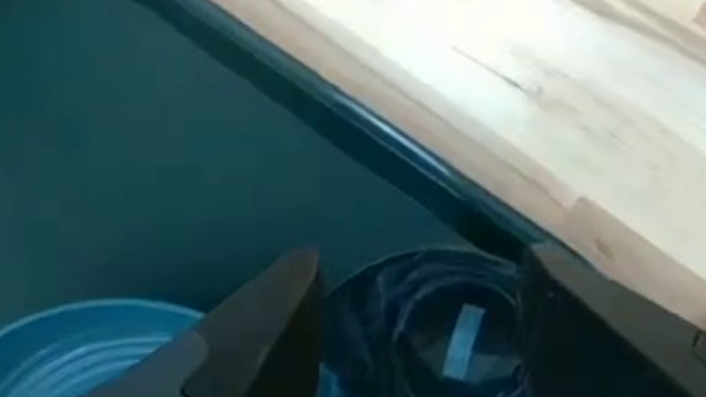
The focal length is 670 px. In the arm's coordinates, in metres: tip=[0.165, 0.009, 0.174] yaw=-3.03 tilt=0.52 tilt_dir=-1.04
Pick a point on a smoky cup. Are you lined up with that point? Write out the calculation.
Smoky cup: at (436, 353)
Where the gripper would land: (478, 252)
Error right in the picture ≈ -0.019 m
Error up in the picture ≈ -0.043 m
Picture right, in the arm's axes = (cos(yaw), sin(yaw)) = (cos(-3.03), sin(-3.03)) = (-0.994, -0.111)
Picture up, in the arm's axes = (-sin(yaw), cos(yaw)) = (0.111, -0.994)
Move = error right × picture right + error up × picture up = -0.019 × (-0.994, -0.111) + (-0.043) × (0.111, -0.994) = (0.014, 0.045) m
Goal = tip + move = (0.165, 0.009) + (0.014, 0.045) = (0.179, 0.054) m
Distance to move = √(0.014² + 0.045²) = 0.047 m
Lined up (within 0.02 m)? 0.047 ≥ 0.02, so no
